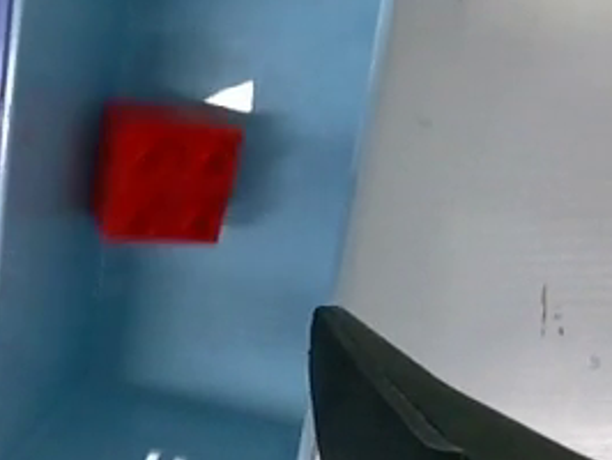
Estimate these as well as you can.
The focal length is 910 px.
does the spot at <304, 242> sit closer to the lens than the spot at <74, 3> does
no
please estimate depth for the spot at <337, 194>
Somewhere near 9.6 in.
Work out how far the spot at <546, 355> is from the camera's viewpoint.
Its depth is about 9.9 in.
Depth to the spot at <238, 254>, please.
Looks like 9.9 in.
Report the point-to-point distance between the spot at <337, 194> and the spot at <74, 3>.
Estimated: 3.4 in.
